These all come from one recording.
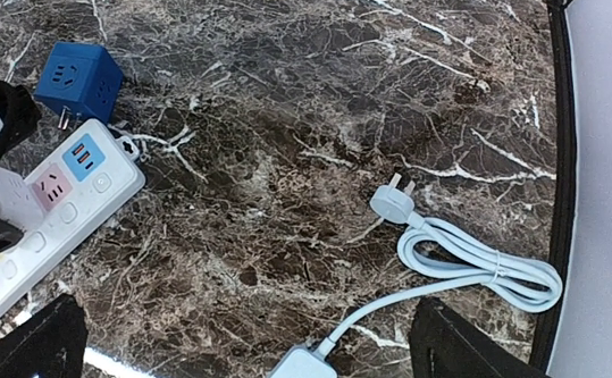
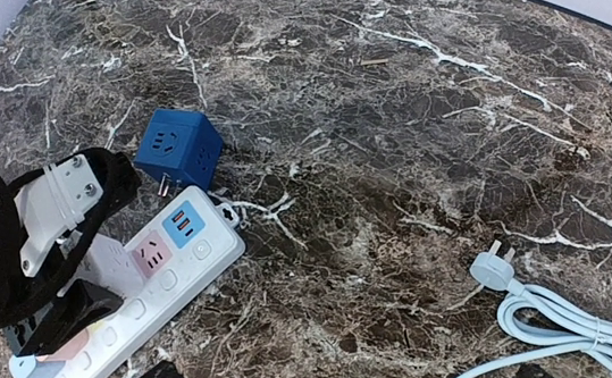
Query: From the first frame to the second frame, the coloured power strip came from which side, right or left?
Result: left
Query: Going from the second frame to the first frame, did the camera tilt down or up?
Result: down
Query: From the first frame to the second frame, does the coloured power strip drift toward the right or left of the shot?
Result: right
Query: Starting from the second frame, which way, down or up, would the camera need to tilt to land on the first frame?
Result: down
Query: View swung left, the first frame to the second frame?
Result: yes
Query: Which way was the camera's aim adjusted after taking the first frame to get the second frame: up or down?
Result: up
